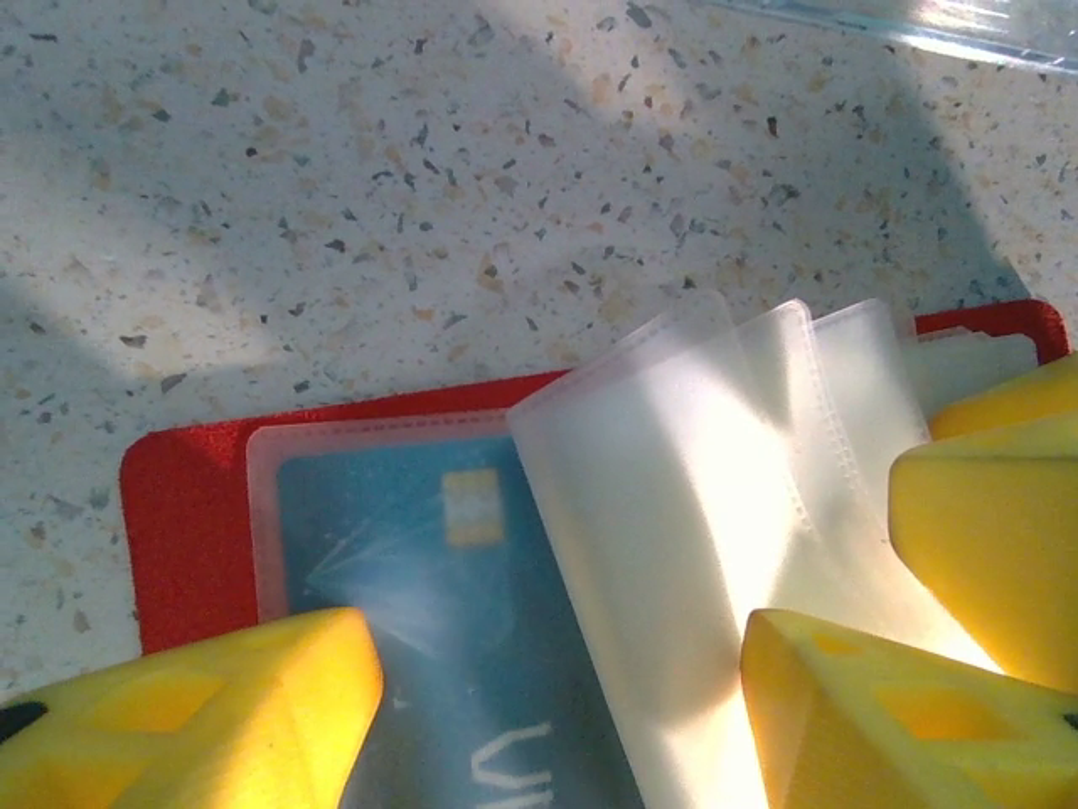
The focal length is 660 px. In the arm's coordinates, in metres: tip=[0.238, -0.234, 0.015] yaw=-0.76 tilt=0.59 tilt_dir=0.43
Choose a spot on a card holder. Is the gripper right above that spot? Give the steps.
Card holder: pixel (187, 521)
Where the gripper would land: (543, 639)
Error right in the image ≈ -0.050 m
Error up in the image ≈ 0.018 m
Image right, in the arm's axes = (cos(yaw), sin(yaw)) = (cos(-0.76), sin(-0.76)) = (0.725, -0.689)
Image up, in the arm's axes = (-sin(yaw), cos(yaw)) = (0.689, 0.725)
Move = error right × image right + error up × image up = -0.050 × (0.725, -0.689) + 0.018 × (0.689, 0.725) = (-0.024, 0.048) m
New position = tip + move = (0.238, -0.234) + (-0.024, 0.048) = (0.214, -0.186) m
Length of the move = √((-0.024)² + 0.048²) = 0.054 m
Lined up (within 0.02 m)? 0.054 ≥ 0.02, so no
